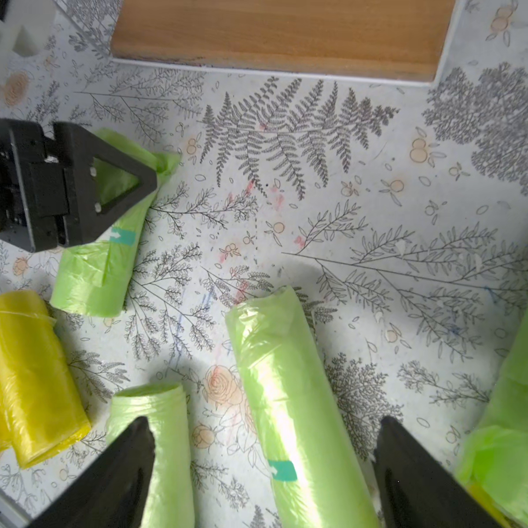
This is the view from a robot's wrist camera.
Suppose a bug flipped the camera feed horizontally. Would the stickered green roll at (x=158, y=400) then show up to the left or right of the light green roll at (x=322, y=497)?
Right
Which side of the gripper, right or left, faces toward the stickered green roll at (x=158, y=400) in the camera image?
Left
